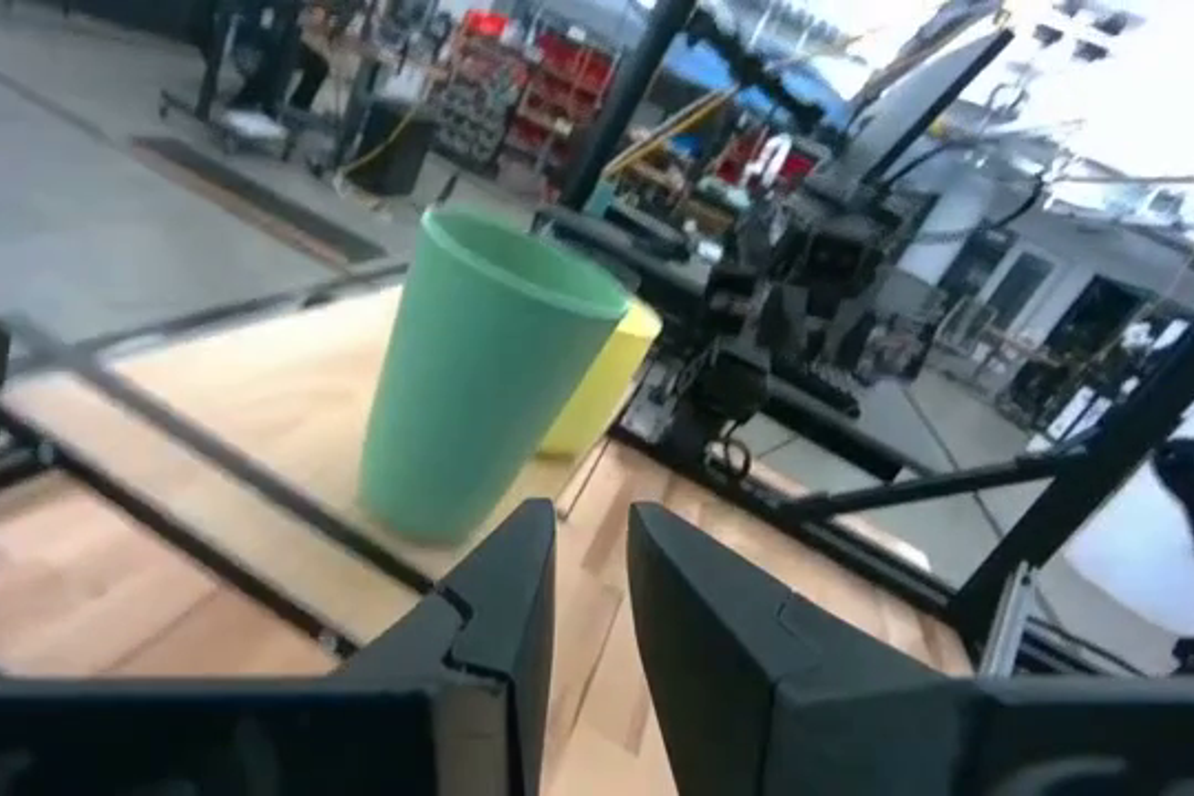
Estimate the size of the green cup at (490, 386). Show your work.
Actual size: about 13.9 cm
Edges: (447, 543), (531, 238)
Size in pixels = sqrt((531 - 447)^2 + (543 - 238)^2) = 316 px
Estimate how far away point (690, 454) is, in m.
0.914
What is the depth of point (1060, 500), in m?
0.781
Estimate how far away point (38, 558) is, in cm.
42.9
